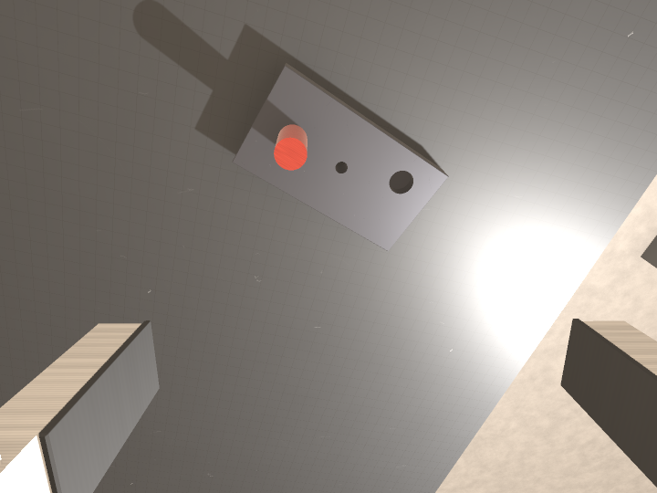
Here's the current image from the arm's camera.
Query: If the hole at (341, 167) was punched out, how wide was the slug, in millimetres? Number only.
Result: 11
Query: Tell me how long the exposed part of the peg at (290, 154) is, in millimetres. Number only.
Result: 43
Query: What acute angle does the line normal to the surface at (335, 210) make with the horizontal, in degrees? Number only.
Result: 90
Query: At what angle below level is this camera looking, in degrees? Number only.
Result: 61
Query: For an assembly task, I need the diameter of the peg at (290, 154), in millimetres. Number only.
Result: 25
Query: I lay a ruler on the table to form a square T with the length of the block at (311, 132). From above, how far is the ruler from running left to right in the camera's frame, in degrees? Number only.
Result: 53
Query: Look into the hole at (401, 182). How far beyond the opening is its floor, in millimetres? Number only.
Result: 12
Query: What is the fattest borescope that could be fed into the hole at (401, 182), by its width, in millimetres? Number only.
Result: 22
